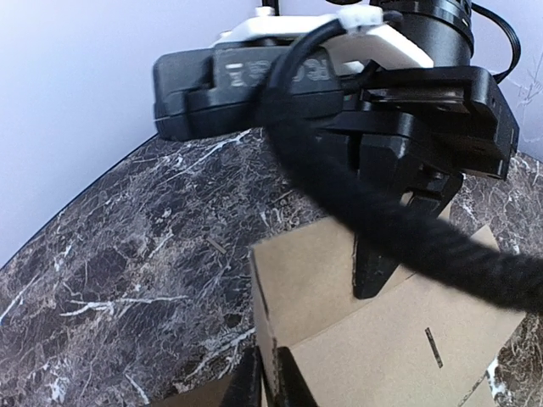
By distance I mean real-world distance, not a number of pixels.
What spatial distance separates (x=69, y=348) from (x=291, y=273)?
11.80 inches

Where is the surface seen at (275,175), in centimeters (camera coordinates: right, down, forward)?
(1.5, -4.1, 39.9)

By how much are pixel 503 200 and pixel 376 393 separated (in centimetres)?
36.9

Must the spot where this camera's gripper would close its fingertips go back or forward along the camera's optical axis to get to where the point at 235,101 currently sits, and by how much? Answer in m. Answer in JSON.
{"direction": "back", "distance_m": 0.028}

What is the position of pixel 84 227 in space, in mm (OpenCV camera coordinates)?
(-260, 33, 365)

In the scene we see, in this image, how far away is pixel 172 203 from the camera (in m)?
0.381

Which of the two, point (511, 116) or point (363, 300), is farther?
point (363, 300)

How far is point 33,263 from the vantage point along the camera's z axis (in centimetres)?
32.8

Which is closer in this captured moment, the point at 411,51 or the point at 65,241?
the point at 411,51

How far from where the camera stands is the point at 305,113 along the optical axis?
3.03 inches

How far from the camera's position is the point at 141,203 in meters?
0.387

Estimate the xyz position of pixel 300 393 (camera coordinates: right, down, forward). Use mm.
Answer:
(9, 47, 62)

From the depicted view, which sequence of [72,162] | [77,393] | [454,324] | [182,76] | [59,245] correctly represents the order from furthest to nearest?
1. [72,162]
2. [59,245]
3. [77,393]
4. [454,324]
5. [182,76]

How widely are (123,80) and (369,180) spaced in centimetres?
47.2

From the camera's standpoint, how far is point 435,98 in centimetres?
8.6

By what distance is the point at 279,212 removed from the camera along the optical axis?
0.353m

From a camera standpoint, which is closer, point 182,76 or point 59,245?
point 182,76

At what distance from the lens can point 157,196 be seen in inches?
15.47

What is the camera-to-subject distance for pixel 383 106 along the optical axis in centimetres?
10.8

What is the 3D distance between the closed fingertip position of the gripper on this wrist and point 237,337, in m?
0.181

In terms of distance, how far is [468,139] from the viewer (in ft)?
0.292

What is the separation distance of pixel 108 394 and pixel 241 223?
0.246 metres

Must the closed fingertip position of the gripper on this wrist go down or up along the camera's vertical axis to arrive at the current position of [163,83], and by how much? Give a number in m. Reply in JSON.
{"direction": "up", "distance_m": 0.083}

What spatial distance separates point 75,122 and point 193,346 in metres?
0.382

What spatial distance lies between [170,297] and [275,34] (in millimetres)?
285

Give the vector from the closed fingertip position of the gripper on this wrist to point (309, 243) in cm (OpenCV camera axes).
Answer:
(1.4, -3.9, 1.6)

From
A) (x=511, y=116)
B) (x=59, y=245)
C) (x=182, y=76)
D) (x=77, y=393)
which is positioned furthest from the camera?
(x=59, y=245)
